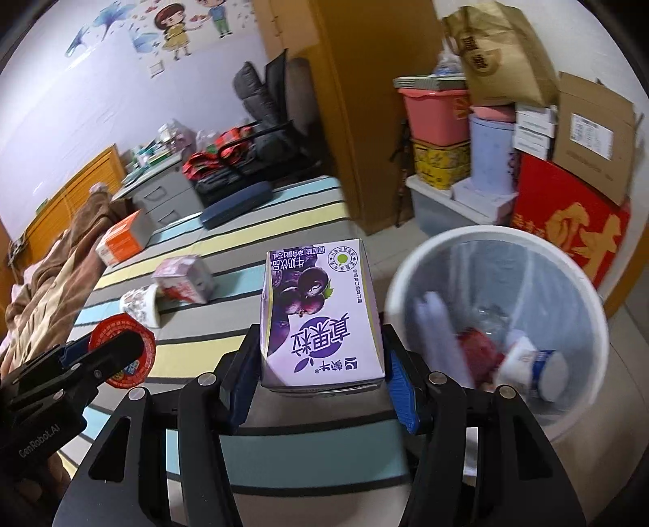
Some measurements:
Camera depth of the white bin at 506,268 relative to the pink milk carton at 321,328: farther.
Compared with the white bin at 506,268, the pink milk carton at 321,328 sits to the left in the photo.
